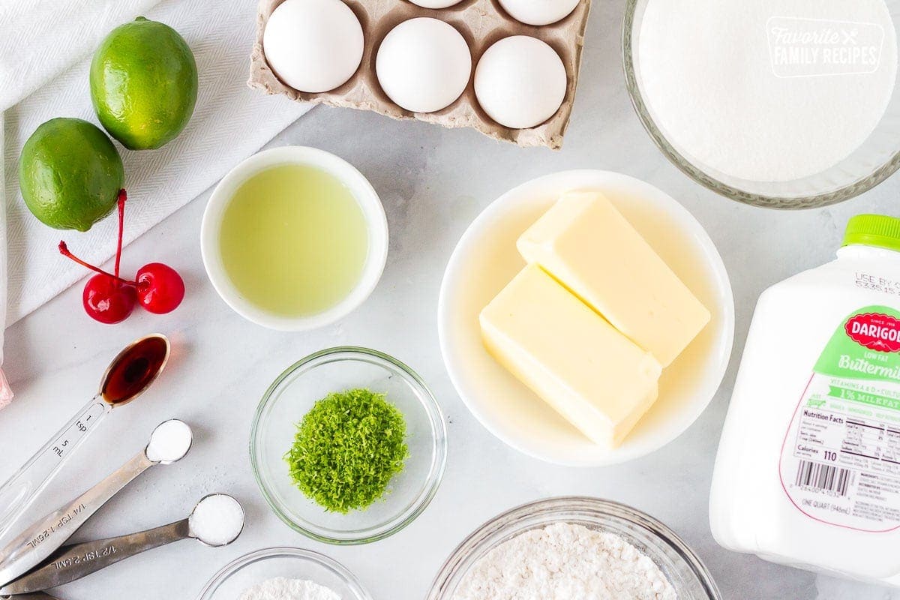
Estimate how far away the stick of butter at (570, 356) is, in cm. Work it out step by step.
Edge pixels: (495, 296), (644, 416)
Physical size ≈ 8.7 cm
Size in the image = √((644 − 495)² + (416 − 296)²) = 191 px
Focal length ≈ 1540 px
Depth = focal length × physical size / size in the image = 1540 × 8.7 / 191 = 70.1 cm
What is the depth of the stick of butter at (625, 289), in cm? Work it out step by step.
Edge pixels: (545, 211), (684, 350)
Physical size ≈ 9.0 cm
Size in the image = √((684 − 545)² + (350 − 211)²) = 197 px
Depth = focal length × physical size / size in the image = 1540 × 9.0 / 197 = 70.4 cm
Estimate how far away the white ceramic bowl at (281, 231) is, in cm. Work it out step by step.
Edge pixels: (200, 238), (388, 238)
Physical size ≈ 9.0 cm
Size in the image = 388 − 200 = 188 px
Depth = focal length × physical size / size in the image = 1540 × 9.0 / 188 = 73.7 cm
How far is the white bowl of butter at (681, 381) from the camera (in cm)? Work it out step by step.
Edge pixels: (437, 317), (735, 317)
Physical size ≈ 14.1 cm
Size in the image = 735 − 437 = 298 px
Depth = focal length × physical size / size in the image = 1540 × 14.1 / 298 = 72.9 cm
